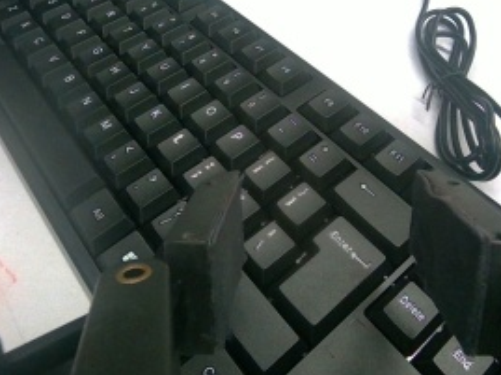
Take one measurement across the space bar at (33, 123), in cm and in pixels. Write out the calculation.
True size ≈ 1.5 cm
Opposite edges: (20, 133), (51, 112)
Apparent size = √((51 − 20)² + (133 − 112)²) = 37 px
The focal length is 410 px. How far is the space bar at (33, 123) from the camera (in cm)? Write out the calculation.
Depth = focal length × true size ÷ apparent size = 410 × 1.5 ÷ 37 = 16.6 cm
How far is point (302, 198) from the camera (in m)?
0.145
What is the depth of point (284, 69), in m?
0.184
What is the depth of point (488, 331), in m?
0.074
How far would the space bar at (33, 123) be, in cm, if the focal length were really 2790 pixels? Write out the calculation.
Depth = focal length × true size ÷ apparent size = 2790 × 1.5 ÷ 37 = 113.1 cm
